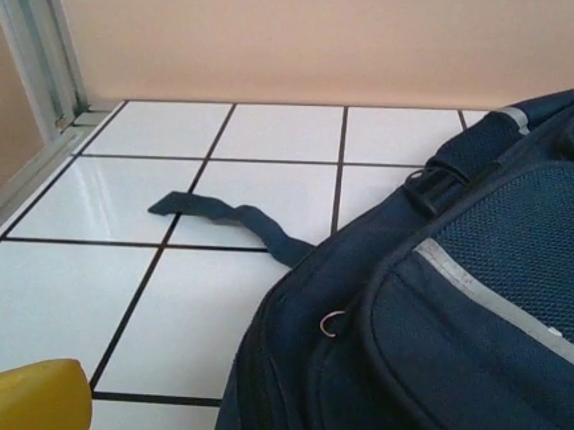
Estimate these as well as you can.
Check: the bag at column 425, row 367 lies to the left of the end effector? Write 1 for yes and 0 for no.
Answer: 0
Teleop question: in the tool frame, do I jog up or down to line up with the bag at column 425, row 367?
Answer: down
